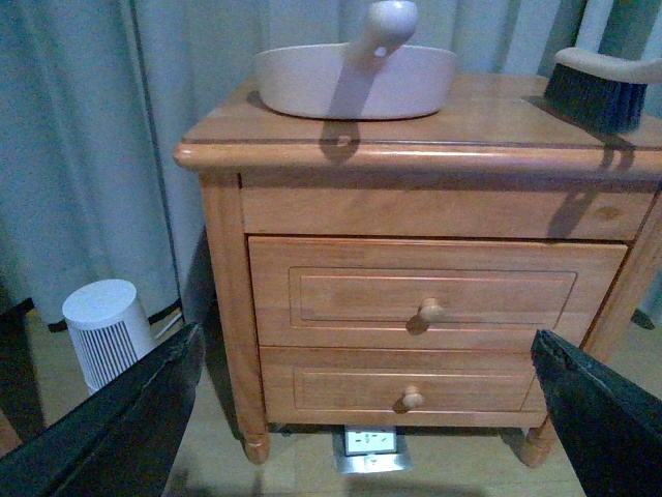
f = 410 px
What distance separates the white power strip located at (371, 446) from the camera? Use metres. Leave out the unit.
0.634
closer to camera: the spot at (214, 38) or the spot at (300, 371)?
spot at (300, 371)
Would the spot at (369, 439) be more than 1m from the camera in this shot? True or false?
false
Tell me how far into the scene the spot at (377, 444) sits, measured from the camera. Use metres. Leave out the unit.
0.638
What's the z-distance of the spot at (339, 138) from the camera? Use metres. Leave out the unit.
0.347
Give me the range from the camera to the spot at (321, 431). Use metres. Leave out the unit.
0.670
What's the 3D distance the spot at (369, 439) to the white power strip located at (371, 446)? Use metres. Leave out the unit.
0.013
